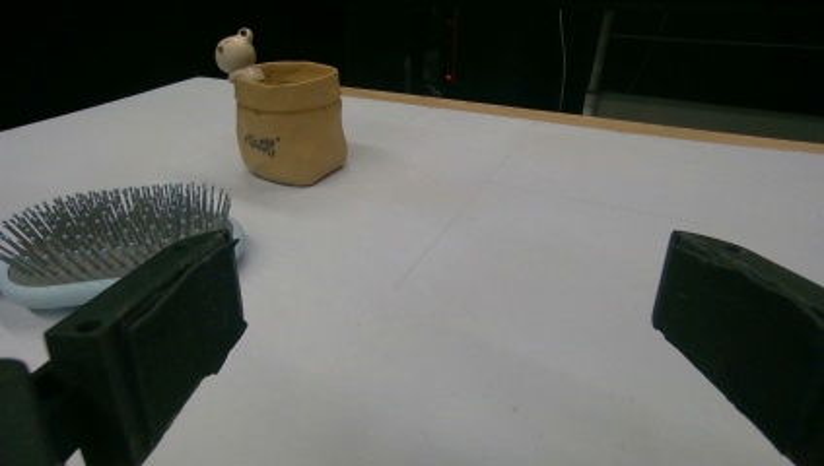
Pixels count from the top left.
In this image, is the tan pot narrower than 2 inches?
no
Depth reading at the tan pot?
about 11.6 inches
